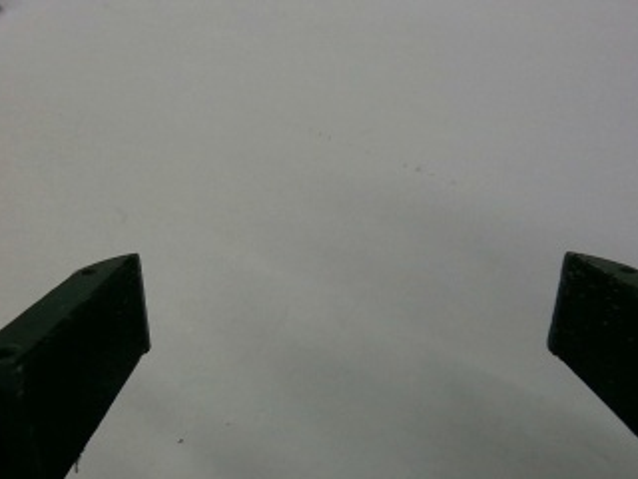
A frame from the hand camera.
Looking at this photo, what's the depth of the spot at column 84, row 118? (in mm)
206 mm
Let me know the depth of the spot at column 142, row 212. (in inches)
6.6 in
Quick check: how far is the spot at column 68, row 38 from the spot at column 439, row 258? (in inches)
10.0 in
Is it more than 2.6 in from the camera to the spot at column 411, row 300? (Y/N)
Y
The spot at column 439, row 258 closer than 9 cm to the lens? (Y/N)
N
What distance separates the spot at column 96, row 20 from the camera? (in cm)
26.8 cm
